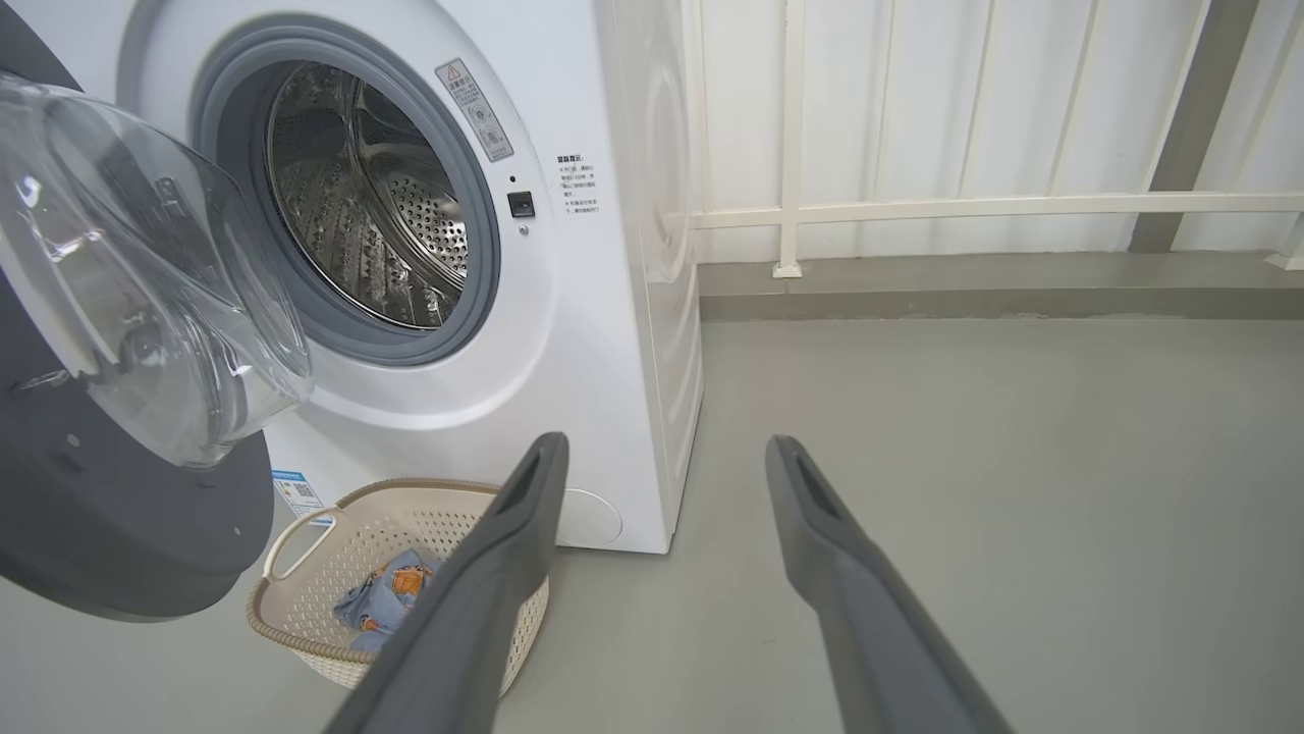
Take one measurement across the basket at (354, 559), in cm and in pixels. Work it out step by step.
Real size ≈ 21.2 cm
Endpoints: (289, 648), (414, 479)
Apparent size = √((414 − 289)² + (648 − 479)²) = 210 px
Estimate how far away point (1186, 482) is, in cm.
61.8
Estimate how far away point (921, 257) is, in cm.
120.1
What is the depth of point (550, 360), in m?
0.50
